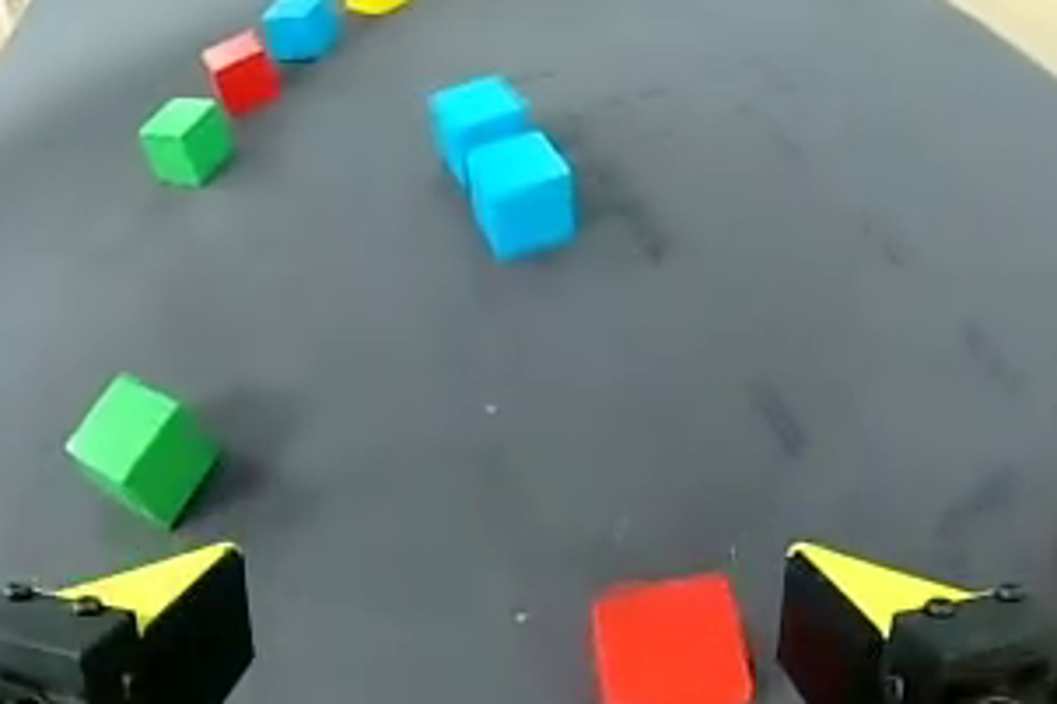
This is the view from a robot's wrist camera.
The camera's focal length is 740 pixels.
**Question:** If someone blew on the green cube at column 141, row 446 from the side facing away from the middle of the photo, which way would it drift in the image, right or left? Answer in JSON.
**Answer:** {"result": "right"}

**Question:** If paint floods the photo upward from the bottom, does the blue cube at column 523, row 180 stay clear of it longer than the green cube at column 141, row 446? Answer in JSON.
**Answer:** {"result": "yes"}

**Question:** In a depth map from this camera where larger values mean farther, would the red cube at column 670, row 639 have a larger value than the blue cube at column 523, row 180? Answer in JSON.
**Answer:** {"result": "no"}

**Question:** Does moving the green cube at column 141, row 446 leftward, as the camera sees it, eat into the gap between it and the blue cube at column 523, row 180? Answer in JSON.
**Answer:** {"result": "no"}

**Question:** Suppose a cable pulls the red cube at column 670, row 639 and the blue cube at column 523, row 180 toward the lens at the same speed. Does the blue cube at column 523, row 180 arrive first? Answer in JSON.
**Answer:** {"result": "no"}

